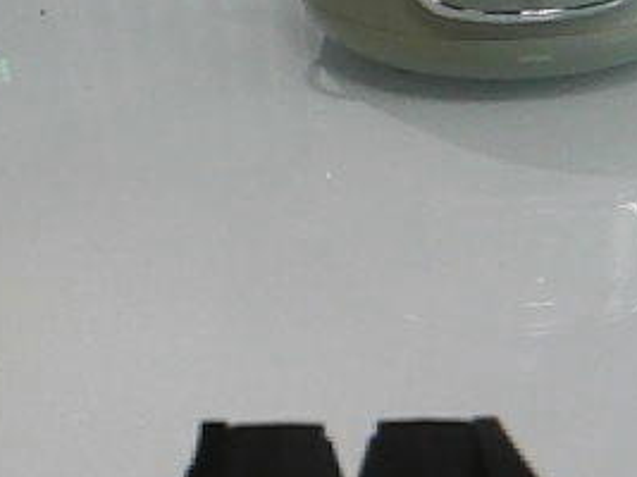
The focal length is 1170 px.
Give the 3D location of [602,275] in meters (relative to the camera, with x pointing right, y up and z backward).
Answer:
(0.108, -0.014, -0.447)

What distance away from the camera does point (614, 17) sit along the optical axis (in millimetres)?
562

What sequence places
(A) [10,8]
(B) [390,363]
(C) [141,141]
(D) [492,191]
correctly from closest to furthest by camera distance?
(B) [390,363] → (D) [492,191] → (C) [141,141] → (A) [10,8]

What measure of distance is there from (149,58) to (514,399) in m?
0.381

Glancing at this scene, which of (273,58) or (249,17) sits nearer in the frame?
(273,58)

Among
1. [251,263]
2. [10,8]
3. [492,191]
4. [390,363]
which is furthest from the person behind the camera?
[10,8]

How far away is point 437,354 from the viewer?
1.356 ft

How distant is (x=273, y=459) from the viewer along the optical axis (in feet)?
0.354

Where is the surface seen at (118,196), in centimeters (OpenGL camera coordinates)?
(-9.3, 1.9, -54.4)

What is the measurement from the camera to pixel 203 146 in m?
0.582

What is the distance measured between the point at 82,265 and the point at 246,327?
9.0cm

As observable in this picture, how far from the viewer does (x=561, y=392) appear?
38.7 centimetres

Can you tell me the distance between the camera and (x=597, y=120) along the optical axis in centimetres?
57.1

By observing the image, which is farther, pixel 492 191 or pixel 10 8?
pixel 10 8

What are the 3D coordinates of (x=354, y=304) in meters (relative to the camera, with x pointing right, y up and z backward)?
(0.014, -0.025, -0.447)

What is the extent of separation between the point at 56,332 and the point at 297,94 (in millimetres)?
226

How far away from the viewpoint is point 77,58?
2.299ft

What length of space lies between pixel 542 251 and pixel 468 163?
0.285ft

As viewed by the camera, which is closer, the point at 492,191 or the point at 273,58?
the point at 492,191

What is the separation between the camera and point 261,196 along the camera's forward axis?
532 millimetres

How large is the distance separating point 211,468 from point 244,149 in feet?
1.556

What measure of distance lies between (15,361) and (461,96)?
279 mm

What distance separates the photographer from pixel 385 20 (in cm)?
58.6
